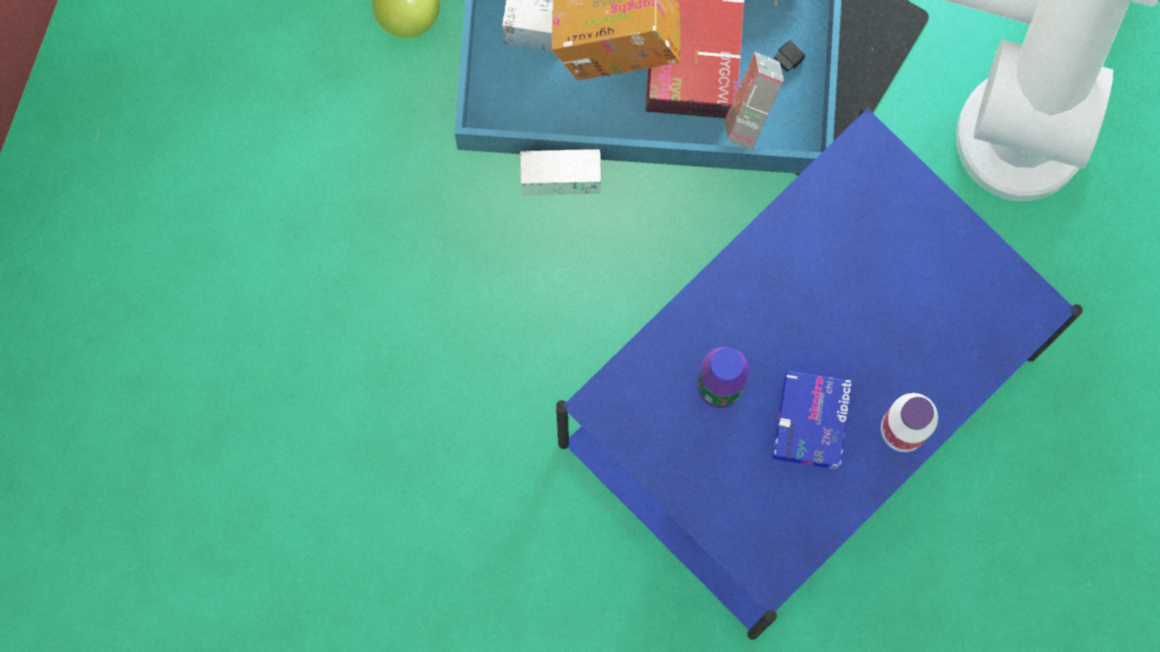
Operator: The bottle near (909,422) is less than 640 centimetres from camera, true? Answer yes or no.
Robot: yes
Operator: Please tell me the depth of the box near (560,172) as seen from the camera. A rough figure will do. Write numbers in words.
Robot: two hundred ninety-seven centimetres
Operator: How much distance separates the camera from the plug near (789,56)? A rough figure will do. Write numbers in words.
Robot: three hundred four centimetres
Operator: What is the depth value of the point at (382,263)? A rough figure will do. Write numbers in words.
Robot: three hundred two centimetres
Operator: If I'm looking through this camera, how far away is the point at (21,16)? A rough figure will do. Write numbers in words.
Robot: two hundred ninety-five centimetres
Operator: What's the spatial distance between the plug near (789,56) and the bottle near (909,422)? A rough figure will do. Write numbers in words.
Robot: fifty-nine centimetres
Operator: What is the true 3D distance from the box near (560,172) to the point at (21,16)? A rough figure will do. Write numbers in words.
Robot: fifty-nine centimetres
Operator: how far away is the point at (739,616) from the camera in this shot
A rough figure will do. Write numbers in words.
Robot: two hundred ninety-four centimetres
